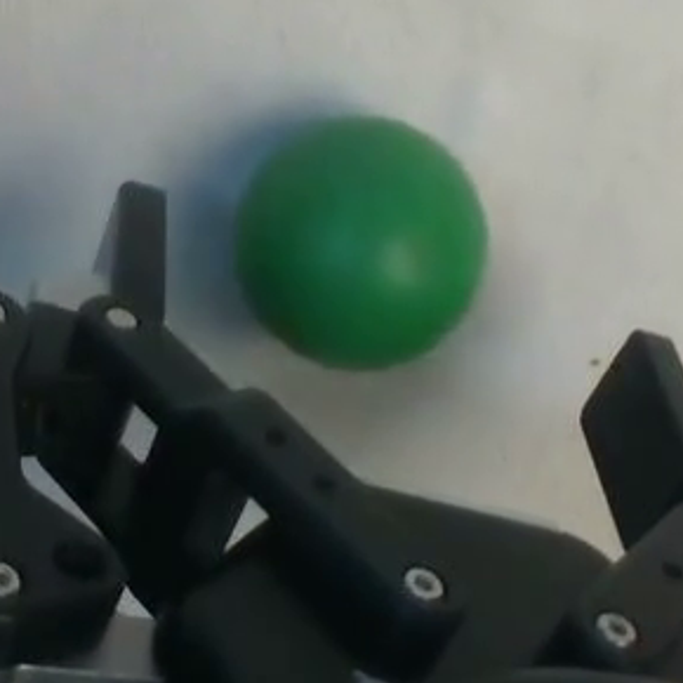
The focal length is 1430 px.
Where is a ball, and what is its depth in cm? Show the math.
Location: (363, 239)
Edge pixels: (234, 242), (486, 242)
Size in pixels = 486 - 234 = 252 px
Physical size ≈ 4.4 cm
Depth = focal length * physical size / size in pixels = 1430 * 4.4 / 252 = 25.0 cm
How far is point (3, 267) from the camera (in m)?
0.283
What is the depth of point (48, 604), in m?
0.141
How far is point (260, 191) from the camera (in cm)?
25.0
